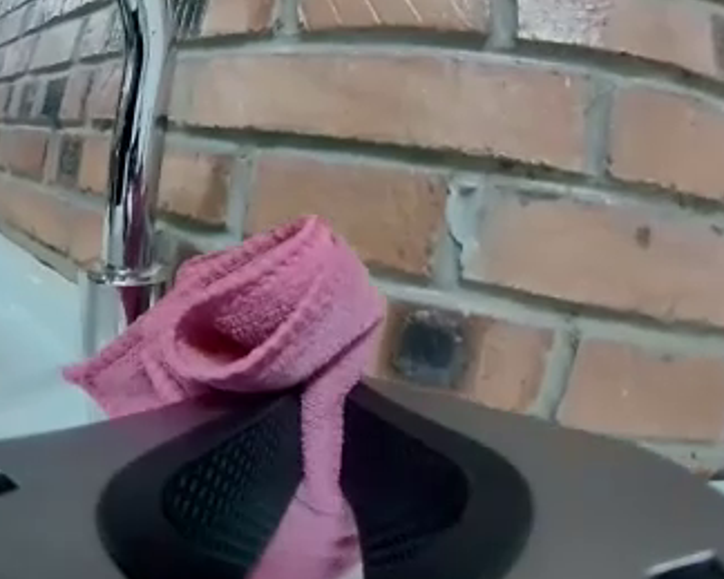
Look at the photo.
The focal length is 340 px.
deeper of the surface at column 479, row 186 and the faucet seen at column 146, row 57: The surface at column 479, row 186.
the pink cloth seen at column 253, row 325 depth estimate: 9.0 centimeters.
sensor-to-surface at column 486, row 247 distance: 15.9 centimeters.
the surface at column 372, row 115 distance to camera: 15.9 centimeters.
